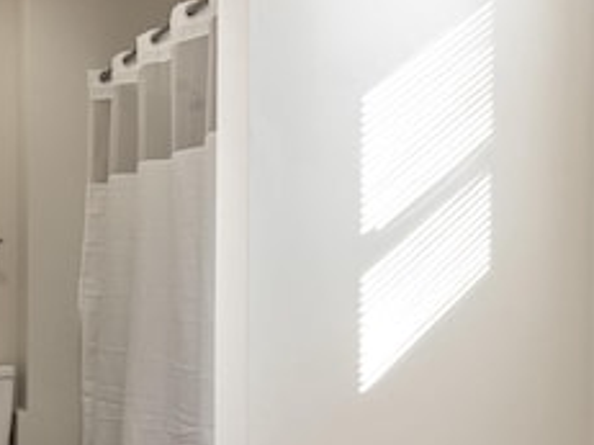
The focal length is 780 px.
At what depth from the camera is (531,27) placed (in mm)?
2280

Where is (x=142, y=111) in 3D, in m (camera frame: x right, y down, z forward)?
(-0.54, -0.38, 2.73)

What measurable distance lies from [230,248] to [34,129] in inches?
75.2

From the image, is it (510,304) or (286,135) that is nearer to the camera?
(286,135)

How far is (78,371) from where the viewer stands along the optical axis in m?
3.29

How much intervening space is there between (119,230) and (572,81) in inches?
58.9

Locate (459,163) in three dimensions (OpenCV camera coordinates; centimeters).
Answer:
(37, -13, 208)

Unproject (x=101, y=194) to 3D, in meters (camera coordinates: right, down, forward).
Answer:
(-0.76, -0.11, 2.98)

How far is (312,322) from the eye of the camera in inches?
69.2

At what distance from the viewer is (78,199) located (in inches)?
133

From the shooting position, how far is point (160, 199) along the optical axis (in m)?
2.67

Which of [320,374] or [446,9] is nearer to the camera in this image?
[320,374]

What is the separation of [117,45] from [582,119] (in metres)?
2.04

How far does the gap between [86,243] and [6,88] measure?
0.90 meters

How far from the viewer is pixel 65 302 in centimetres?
329

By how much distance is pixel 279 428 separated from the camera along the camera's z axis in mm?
1679

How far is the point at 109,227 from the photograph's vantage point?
292 centimetres

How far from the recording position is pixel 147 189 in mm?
2707

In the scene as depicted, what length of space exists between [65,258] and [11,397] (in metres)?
0.66

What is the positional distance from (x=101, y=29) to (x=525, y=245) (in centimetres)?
217
